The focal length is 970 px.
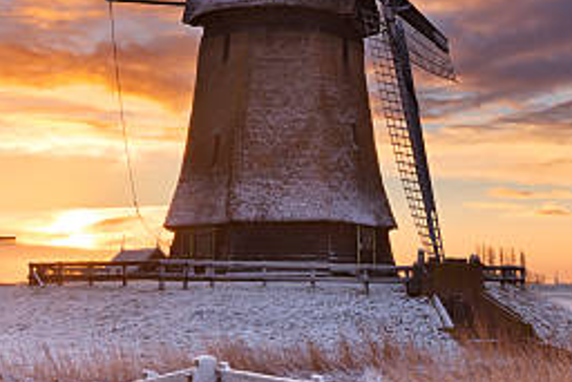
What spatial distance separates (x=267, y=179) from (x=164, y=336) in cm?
636

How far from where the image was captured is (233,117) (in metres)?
30.0

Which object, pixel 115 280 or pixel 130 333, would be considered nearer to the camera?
pixel 130 333

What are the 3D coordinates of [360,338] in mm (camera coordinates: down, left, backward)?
(3807, -1958, -25294)

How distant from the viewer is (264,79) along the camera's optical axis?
29.8 meters

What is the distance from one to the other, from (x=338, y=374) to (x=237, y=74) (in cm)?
1126

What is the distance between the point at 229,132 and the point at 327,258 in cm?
487

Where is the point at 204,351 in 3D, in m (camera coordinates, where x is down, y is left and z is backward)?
(3.74, 1.86, -23.36)

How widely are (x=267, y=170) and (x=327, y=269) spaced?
348 centimetres

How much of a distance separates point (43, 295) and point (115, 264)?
2.27 metres

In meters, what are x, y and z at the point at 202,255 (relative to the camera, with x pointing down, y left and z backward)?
(2.01, 2.57, -31.16)

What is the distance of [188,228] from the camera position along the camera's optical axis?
31.7m

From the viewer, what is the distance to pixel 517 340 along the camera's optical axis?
87.7 ft

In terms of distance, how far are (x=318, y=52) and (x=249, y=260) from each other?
674 cm

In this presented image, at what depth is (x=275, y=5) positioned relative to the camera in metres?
29.5

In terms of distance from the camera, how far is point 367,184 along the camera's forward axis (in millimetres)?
31040

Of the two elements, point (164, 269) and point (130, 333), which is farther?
point (164, 269)

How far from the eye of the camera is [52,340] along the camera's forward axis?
25.7 m

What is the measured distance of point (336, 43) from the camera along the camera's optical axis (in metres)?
30.8

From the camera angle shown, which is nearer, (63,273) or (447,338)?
(447,338)

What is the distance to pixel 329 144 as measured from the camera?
1179 inches
